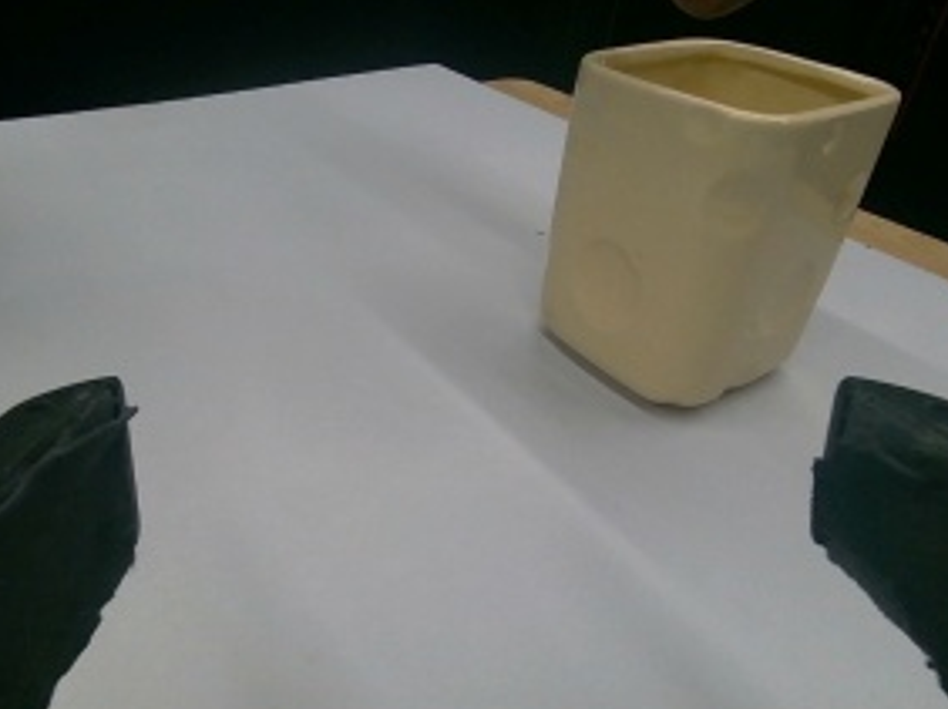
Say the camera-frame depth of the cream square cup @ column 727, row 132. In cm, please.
20.4
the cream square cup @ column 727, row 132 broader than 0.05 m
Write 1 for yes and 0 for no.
1
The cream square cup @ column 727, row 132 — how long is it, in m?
0.136
